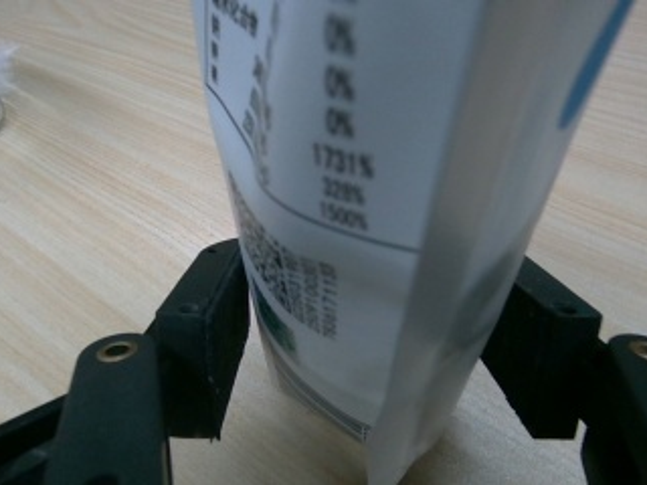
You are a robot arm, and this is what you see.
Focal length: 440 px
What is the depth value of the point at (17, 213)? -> It's roughly 17.2 cm from the lens.
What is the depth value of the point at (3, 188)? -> It's roughly 18.2 cm from the lens.
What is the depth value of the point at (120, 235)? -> It's roughly 16.2 cm from the lens.
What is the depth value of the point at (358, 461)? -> It's roughly 10.9 cm from the lens.
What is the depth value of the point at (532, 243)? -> It's roughly 15.4 cm from the lens.
